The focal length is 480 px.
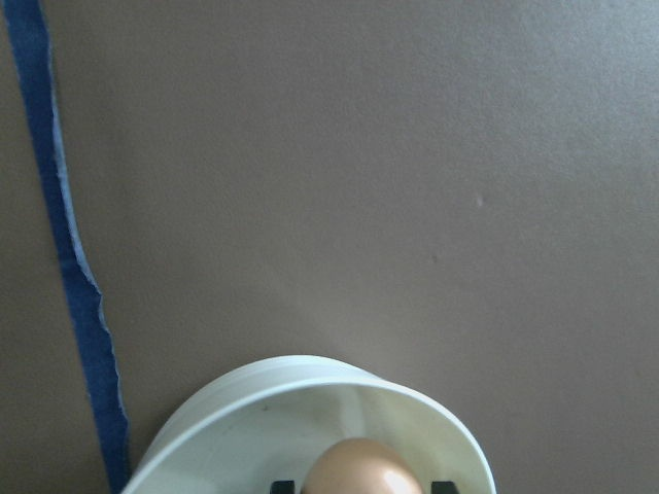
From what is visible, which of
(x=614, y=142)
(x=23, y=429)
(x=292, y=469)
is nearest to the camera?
(x=23, y=429)

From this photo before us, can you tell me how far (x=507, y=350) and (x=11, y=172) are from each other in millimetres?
186

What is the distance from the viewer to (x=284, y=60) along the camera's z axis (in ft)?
0.50

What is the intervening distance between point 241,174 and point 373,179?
0.150ft

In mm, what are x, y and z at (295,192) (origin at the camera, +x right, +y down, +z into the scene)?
(-12, -19, 160)

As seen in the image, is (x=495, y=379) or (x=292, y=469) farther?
(x=495, y=379)

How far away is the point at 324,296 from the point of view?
170 mm

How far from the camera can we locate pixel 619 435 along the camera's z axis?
0.23 meters

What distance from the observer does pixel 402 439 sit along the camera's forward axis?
178mm

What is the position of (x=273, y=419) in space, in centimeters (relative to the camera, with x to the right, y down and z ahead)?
(-2.0, 6.0, 16.9)

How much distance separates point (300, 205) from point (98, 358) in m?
0.08

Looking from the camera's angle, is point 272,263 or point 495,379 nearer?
point 272,263

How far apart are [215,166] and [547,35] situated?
13.2 centimetres

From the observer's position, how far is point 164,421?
160 millimetres

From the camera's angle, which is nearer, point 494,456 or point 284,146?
point 284,146

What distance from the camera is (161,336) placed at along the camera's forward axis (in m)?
0.15

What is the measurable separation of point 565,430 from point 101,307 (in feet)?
0.66

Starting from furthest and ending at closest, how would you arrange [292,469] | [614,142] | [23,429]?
1. [614,142]
2. [292,469]
3. [23,429]

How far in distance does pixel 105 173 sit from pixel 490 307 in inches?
5.81

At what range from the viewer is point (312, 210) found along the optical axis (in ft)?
0.54

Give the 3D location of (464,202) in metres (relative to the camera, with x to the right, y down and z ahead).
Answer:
(0.051, -0.018, 0.180)

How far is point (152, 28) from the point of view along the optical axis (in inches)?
5.48

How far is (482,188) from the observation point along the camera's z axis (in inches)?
7.15
